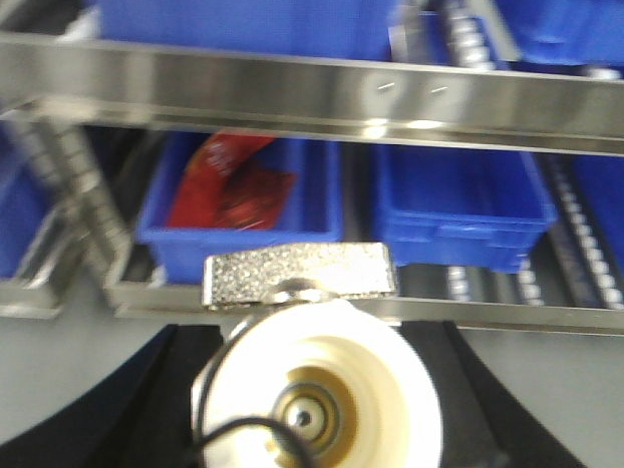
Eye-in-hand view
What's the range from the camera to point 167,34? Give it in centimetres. approximately 52.1 cm
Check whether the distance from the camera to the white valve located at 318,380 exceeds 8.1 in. no
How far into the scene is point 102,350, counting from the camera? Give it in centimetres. approximately 104.4 cm
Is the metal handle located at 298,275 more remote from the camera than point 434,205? no
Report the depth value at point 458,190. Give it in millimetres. approximately 1081 mm
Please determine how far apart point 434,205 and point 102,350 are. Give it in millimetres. approximately 766 mm
